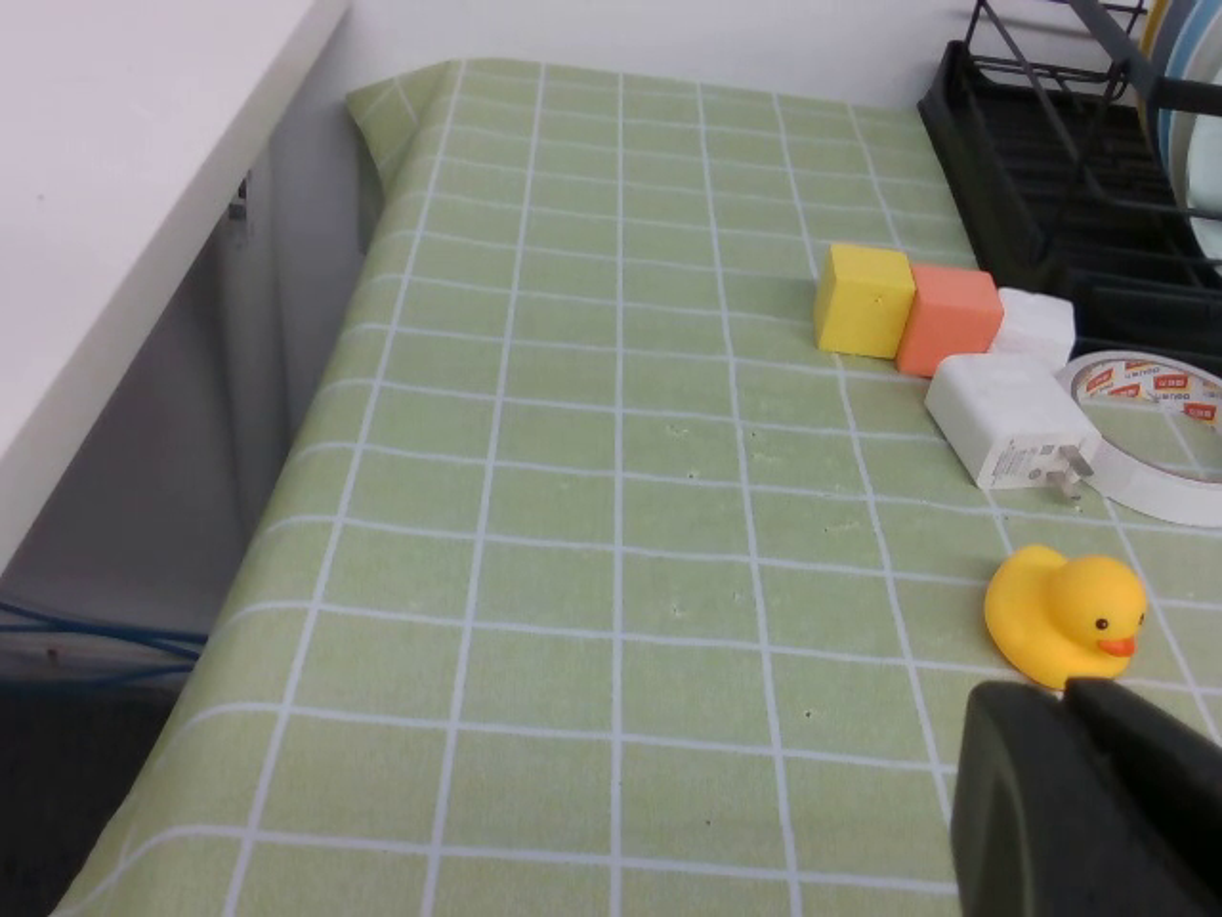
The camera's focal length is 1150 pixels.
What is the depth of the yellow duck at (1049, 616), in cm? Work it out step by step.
Real span: about 4.9 cm
Edge pixels: (986, 606), (1136, 632)
Apparent span = sqrt((1136 - 986)^2 + (632 - 606)^2) = 152 px
Distance from the camera = focal length * real span / apparent span = 1150 * 4.9 / 152 = 37.1 cm
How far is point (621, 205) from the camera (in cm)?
63.2
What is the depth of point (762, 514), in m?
0.438
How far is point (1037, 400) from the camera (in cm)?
46.8
